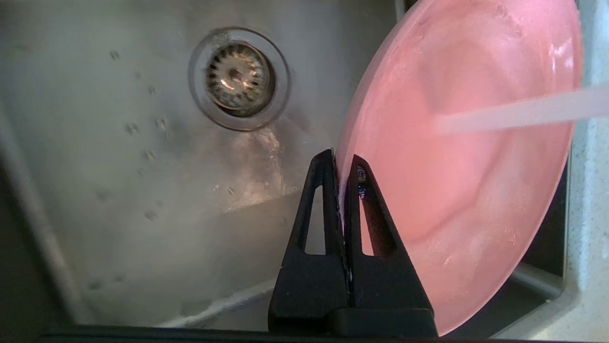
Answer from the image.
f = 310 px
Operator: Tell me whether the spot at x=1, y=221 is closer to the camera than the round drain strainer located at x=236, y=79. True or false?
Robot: true
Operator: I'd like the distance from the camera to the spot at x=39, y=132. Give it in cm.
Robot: Around 28.6 centimetres.
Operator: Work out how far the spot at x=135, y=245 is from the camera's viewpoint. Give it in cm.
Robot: The spot at x=135, y=245 sits about 34.7 centimetres away.
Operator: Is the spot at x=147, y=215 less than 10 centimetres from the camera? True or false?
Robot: false
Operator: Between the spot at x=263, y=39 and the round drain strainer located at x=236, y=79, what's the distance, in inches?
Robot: Estimated: 2.3 inches.
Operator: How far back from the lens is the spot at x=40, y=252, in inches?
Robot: Estimated at 11.8 inches.
